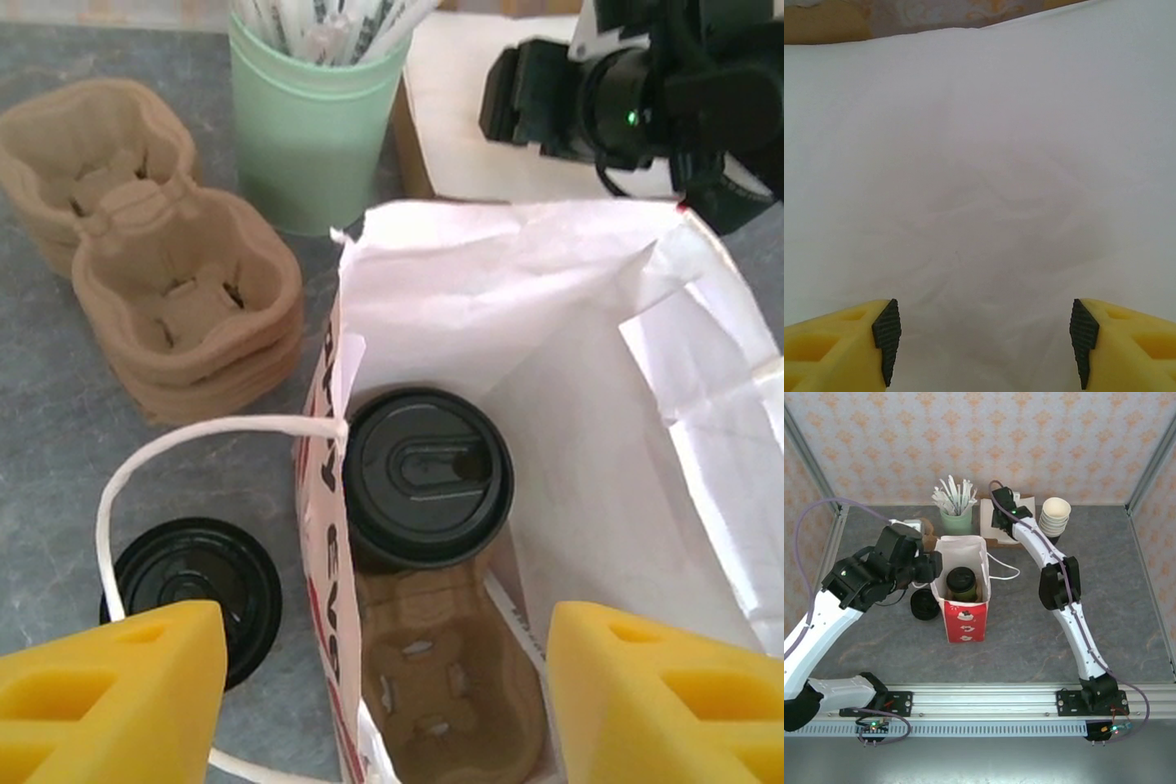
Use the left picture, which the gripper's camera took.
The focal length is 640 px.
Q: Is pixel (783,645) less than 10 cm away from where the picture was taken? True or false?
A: false
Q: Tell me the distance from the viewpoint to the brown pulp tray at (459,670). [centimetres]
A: I'd estimate 38.0 cm.
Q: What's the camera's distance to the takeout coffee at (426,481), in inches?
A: 11.8 in.
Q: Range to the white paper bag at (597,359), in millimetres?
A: Close to 267 mm.
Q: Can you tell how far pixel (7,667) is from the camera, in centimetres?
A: 6.9 cm.
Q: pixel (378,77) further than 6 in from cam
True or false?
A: true
